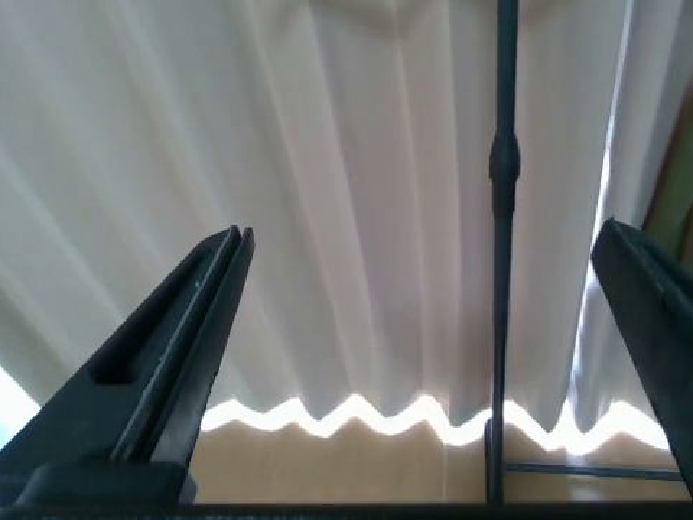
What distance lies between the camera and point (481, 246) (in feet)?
2.596

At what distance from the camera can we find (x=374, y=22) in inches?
24.04

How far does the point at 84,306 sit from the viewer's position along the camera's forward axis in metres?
1.088

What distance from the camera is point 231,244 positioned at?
15.1 cm

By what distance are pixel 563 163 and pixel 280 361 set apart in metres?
0.744

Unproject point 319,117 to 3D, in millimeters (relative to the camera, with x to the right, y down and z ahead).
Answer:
(-36, -203, 683)

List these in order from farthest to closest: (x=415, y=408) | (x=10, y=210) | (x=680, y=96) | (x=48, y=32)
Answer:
(x=415, y=408), (x=10, y=210), (x=48, y=32), (x=680, y=96)

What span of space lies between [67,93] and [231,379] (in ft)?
2.341

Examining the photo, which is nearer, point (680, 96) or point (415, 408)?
point (680, 96)

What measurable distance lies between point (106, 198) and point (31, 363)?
2.108 ft

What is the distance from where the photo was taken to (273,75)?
689mm

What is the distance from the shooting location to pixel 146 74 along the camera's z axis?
70.4cm

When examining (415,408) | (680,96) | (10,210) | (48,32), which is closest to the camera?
(680,96)

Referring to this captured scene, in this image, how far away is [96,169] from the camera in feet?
2.737

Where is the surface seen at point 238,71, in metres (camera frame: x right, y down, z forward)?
(-0.150, -0.268, 0.689)

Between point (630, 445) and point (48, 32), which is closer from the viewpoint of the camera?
point (48, 32)

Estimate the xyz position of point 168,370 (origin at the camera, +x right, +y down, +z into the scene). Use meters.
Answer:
(-0.038, 0.024, 0.107)

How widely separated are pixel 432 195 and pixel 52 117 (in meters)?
0.613

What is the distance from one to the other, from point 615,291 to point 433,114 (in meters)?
0.581

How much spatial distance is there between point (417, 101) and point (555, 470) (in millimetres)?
821

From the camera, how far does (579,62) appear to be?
57.2 centimetres

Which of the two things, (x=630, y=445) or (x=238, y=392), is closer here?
(x=630, y=445)

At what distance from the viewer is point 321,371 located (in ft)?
3.680
